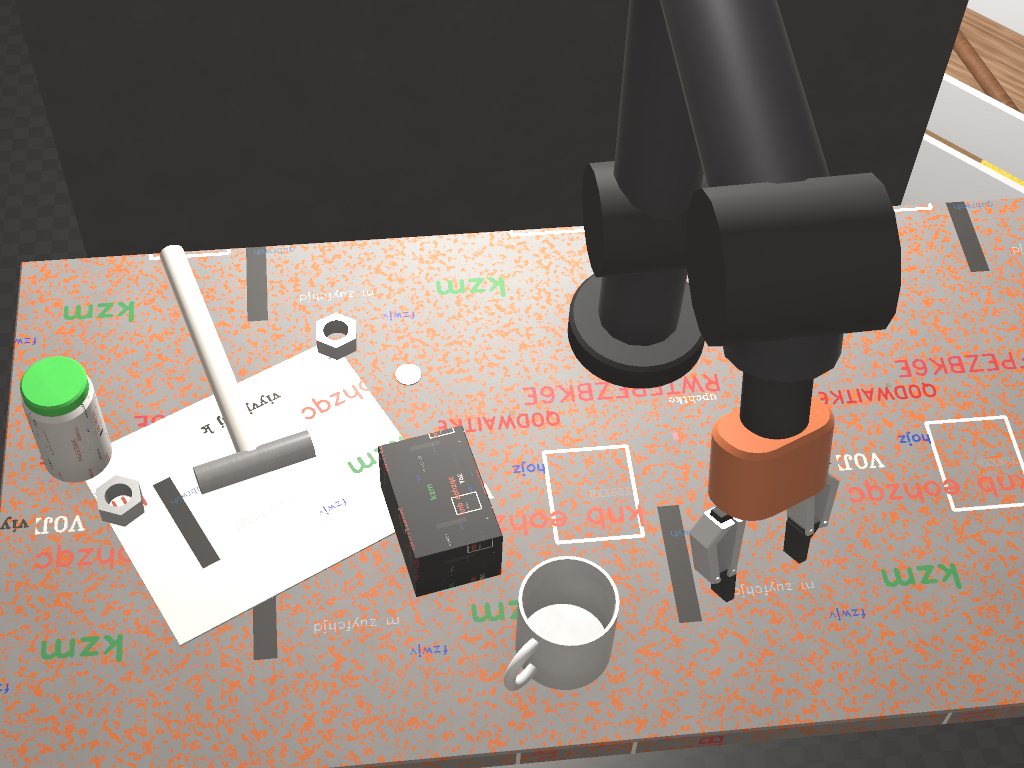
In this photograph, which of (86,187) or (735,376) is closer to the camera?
(735,376)

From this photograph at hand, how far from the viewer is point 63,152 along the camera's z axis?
1946 millimetres

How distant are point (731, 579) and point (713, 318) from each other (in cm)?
24.0

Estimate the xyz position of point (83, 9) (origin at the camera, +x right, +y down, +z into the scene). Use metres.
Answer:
(-0.475, -0.416, 1.775)

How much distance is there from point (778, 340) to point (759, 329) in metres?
0.03

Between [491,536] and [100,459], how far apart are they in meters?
0.38

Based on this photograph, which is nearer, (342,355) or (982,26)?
(342,355)

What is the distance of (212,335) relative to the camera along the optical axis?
1558 mm

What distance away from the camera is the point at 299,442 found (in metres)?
1.49

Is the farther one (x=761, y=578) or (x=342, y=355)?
(x=342, y=355)

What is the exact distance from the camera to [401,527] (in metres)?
1.41

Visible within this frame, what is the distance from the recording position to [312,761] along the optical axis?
133.2 cm

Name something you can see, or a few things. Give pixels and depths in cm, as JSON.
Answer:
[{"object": "coin", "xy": [408, 374], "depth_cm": 156.8}, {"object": "mug", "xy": [564, 615], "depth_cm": 141.5}]

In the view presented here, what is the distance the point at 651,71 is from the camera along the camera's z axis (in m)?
1.29

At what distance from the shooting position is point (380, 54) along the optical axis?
187.6cm

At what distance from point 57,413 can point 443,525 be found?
35.0 centimetres

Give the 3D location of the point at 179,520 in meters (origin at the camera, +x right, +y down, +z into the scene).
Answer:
(-0.304, 0.125, 1.462)

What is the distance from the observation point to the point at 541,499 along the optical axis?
4.887ft
